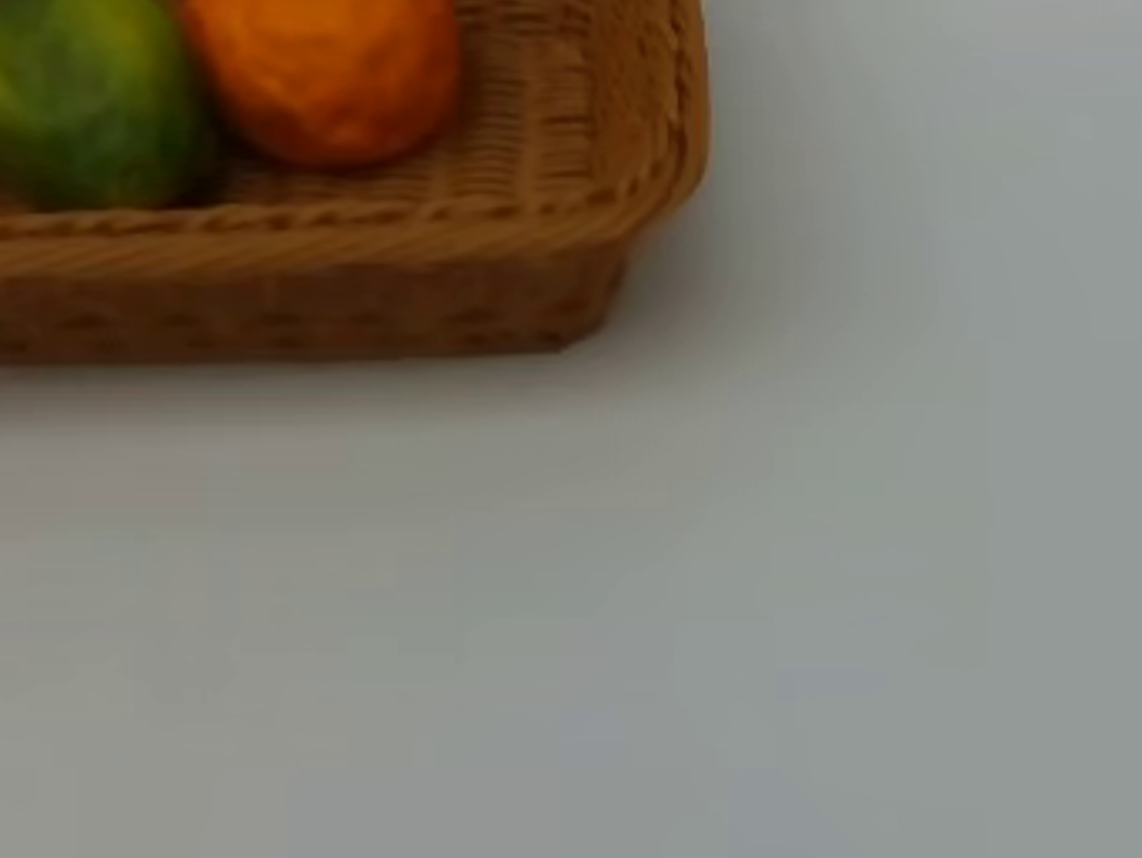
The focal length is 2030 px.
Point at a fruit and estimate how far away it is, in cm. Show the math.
Position in the image: (318, 8)
Edge pixels: (207, 69), (453, 8)
Span in pixels = sqrt((453 - 207)^2 + (69 - 8)^2) = 253 px
Physical span ≈ 6.8 cm
Depth = focal length * physical span / span in pixels = 2030 * 6.8 / 253 = 54.6 cm
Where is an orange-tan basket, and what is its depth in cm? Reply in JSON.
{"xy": [489, 242], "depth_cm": 47.4}
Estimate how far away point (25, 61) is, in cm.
50.5
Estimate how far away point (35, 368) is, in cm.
52.5
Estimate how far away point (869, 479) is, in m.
0.51
